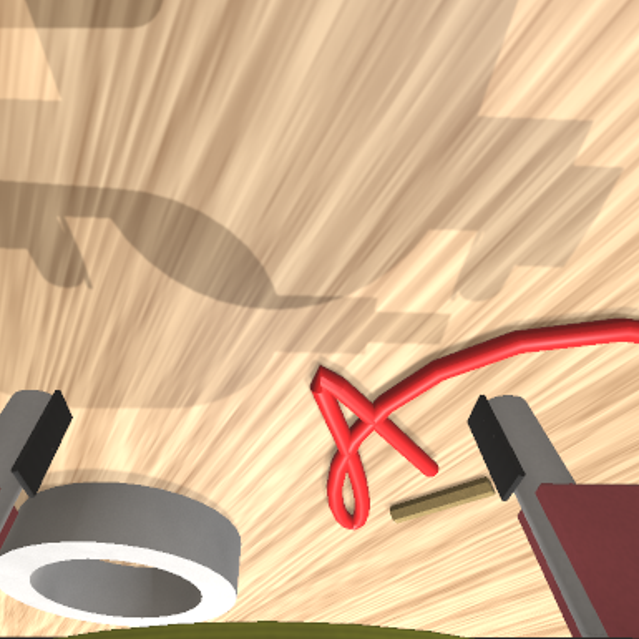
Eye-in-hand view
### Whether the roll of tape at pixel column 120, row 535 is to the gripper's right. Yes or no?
no

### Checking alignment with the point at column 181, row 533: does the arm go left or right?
Easy: left.

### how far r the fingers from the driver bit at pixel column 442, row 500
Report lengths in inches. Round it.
About 4in from the driver bit at pixel column 442, row 500.

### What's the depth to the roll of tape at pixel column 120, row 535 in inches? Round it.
Around 6in.

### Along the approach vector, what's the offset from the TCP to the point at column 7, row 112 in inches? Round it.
I'd say 1in.

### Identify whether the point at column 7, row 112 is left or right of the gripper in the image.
My answer: left.

